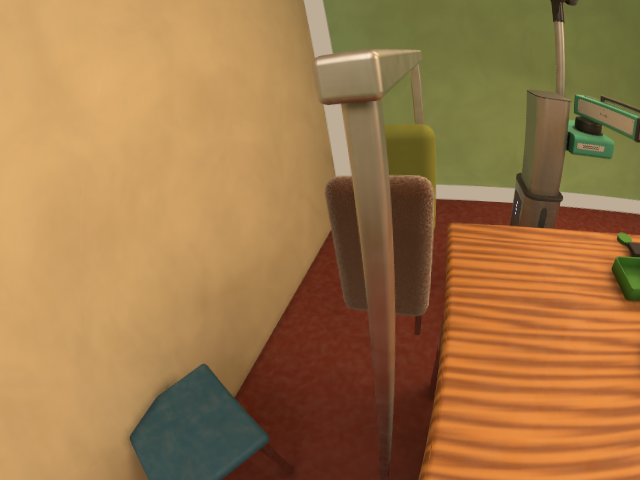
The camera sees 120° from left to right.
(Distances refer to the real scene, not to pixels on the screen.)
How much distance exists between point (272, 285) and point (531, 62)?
2.856 metres

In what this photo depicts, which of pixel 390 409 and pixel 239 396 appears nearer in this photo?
pixel 390 409

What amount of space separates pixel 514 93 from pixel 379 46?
4.353ft

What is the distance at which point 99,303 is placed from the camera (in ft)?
2.472

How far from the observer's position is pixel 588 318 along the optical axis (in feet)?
1.445

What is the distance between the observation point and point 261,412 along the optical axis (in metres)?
1.321

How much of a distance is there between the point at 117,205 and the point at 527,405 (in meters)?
1.130

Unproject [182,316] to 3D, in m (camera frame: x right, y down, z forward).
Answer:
(-0.543, 0.302, 1.098)

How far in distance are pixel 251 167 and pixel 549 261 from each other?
1.337 meters

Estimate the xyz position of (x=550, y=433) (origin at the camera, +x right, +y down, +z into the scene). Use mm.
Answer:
(350, 294, 303)

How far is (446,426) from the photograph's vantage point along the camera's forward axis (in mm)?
373

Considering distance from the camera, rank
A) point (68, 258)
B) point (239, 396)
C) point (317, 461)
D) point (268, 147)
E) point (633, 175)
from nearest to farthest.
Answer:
1. point (68, 258)
2. point (317, 461)
3. point (239, 396)
4. point (268, 147)
5. point (633, 175)

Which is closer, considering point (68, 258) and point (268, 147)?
point (68, 258)

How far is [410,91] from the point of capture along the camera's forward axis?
100.47 inches

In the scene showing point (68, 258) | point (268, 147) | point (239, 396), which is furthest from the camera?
point (268, 147)

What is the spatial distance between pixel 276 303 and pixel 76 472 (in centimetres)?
140.7

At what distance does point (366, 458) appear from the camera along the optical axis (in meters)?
1.054

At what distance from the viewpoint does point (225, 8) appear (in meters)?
1.119

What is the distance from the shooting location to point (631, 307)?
41.2 centimetres

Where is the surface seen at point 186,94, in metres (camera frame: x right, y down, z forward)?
(-0.522, -0.569, 1.023)

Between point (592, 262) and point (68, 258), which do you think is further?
point (68, 258)

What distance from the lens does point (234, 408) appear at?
888mm

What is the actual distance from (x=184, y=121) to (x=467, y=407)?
48.32 inches
